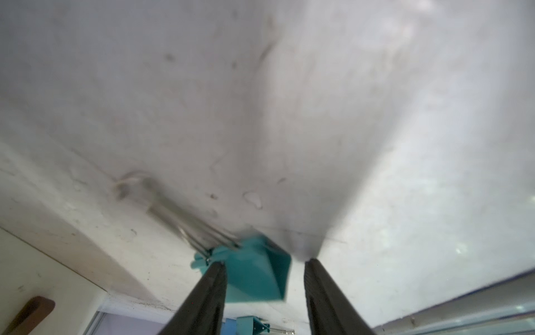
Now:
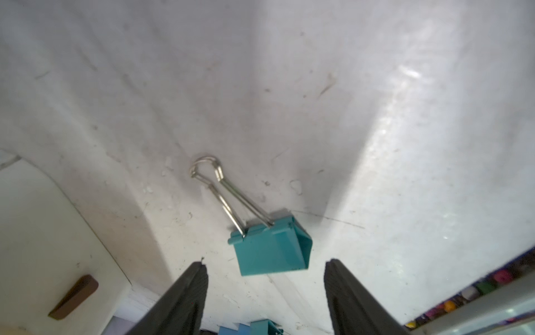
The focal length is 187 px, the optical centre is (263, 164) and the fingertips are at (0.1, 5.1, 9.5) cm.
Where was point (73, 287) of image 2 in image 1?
[21, 312]
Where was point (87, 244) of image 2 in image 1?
[29, 264]
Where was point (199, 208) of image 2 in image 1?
[141, 225]
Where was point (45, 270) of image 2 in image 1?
out of view
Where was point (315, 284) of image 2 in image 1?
[295, 291]
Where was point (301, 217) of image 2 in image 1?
[270, 234]
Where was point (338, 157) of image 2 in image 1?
[303, 161]
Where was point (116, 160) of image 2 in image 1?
[7, 173]
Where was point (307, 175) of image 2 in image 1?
[264, 185]
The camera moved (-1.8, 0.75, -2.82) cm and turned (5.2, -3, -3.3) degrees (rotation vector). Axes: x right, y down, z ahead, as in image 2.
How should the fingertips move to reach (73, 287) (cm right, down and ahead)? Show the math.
In image 1: (21, 312)
Lens distortion: small
With the camera's turn undone = (21, 312) rotated by (-5.2, 3, 3.3) degrees = (21, 316)
Shift in x = 21 − 73 = -52 px
Pixels from centre = 21 − 263 = -242 px
Depth = (focal length × move right − pixels from centre × move ahead) ÷ shift = (187 × (-1.8) − (-242) × (-2.82)) ÷ (-52) = (-336.6 − 682.44) ÷ (-52) = -1019.04 ÷ (-52) = 19.6 cm
Right of the camera ≈ -20.0 cm
Down from the camera ≈ 12.1 cm
From the fingertips = (right, down, depth) − fingertips = (-20.0, 12.1, 19.6) − (0.1, 5.1, 9.5) = (-20.1, 7.0, 10.1) cm
Is that point where the fingertips would close? no
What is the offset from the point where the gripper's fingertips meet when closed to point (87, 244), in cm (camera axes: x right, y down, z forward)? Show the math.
In image 1: (29, 264)
Lens distortion: small
With the camera's turn undone = (29, 264) rotated by (-5.2, 3, 3.3) degrees = (37, 266)
Shift in x = 37 − 87 = -50 px
Pixels from centre = 37 − 263 = -226 px
Depth = (focal length × move right − pixels from centre × move ahead) ÷ shift = (187 × (-1.8) − (-226) × (-2.82)) ÷ (-50) = (-336.6 − 637.32) ÷ (-50) = -973.92 ÷ (-50) = 19.5 cm
Right of the camera ≈ -18.4 cm
Down from the camera ≈ 7.8 cm
From the fingertips = (right, down, depth) − fingertips = (-18.4, 7.8, 19.5) − (0.1, 5.1, 9.5) = (-18.5, 2.7, 10.0) cm
Is that point where the fingertips would close? no
